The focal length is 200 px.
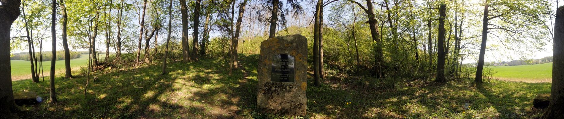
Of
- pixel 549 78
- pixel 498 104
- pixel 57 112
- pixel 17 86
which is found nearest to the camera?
pixel 57 112

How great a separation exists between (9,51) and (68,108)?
1.63 metres

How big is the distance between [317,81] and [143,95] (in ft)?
19.5

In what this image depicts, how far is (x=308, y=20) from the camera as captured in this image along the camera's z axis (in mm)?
13305

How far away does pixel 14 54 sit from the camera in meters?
10.3

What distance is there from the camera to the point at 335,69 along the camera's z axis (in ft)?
35.6

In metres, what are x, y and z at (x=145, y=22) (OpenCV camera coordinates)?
(-9.74, -2.61, 14.55)

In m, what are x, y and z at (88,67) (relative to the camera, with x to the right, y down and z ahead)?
(-5.19, 0.22, 5.50)

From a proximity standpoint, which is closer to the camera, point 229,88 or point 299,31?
point 229,88

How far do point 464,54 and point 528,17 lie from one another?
2.76 metres

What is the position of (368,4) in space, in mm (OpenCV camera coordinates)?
(4339, -2737, 10227)

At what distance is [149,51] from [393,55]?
1416 centimetres

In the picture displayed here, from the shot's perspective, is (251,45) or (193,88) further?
(251,45)

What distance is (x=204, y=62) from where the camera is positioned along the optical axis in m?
11.6

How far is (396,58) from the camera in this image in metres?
8.45

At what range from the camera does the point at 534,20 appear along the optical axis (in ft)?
28.9

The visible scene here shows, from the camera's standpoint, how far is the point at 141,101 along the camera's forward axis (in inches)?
227

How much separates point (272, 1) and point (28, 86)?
394 inches

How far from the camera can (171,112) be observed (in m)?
5.25

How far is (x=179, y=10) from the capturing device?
12.6m

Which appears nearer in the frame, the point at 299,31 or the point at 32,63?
the point at 32,63

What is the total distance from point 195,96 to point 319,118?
3.86 m

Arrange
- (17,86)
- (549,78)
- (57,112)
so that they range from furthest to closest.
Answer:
(549,78) → (17,86) → (57,112)
